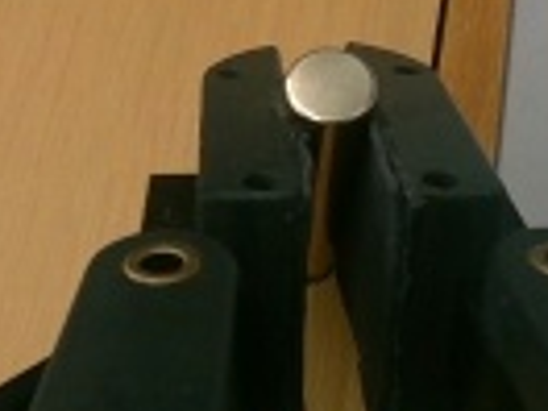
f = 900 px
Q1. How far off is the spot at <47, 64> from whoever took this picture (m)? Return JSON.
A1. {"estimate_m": 0.133}

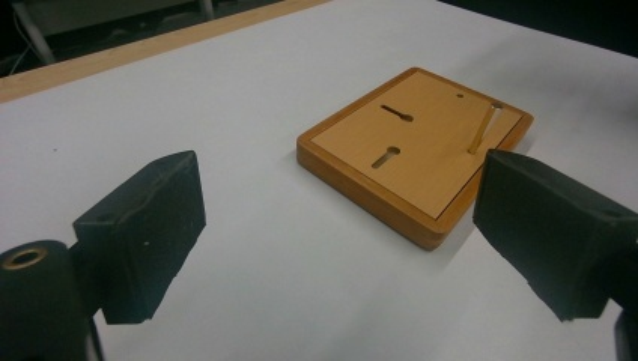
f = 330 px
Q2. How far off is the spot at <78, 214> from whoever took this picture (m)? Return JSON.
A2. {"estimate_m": 0.213}

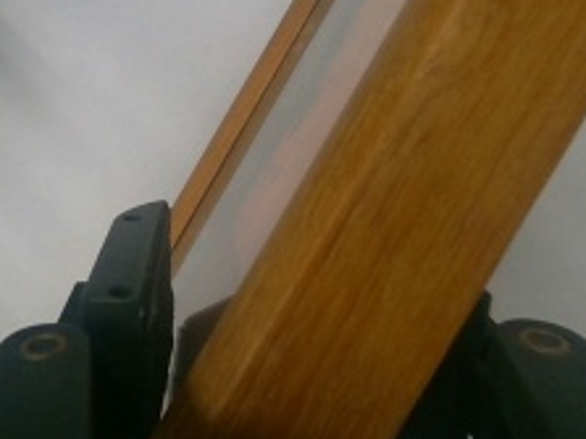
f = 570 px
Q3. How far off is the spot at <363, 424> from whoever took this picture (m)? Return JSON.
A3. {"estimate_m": 0.064}

